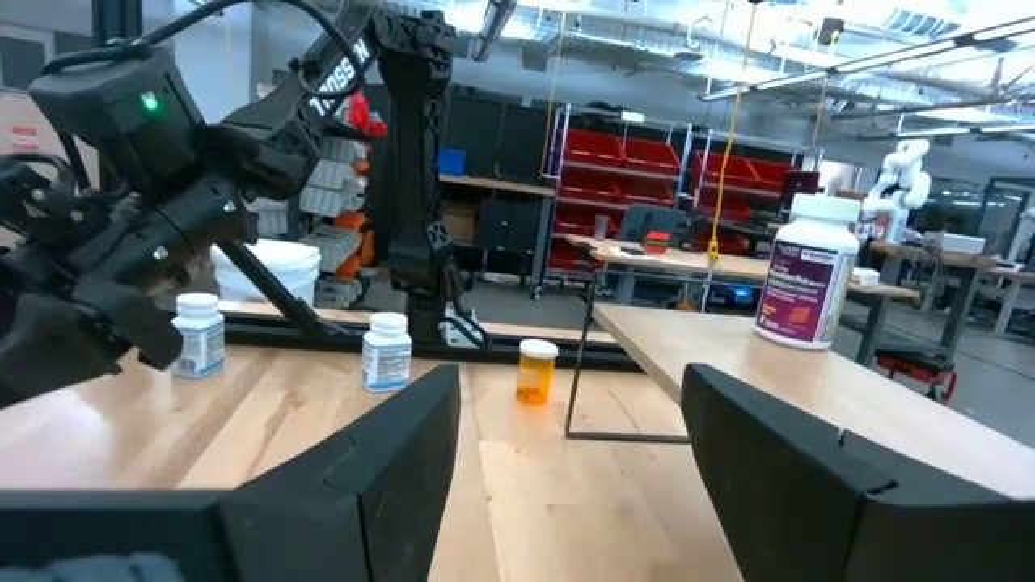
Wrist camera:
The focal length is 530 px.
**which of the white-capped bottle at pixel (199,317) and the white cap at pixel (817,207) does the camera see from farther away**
That's the white-capped bottle.

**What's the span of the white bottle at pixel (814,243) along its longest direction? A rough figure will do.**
My estimate is 13cm.

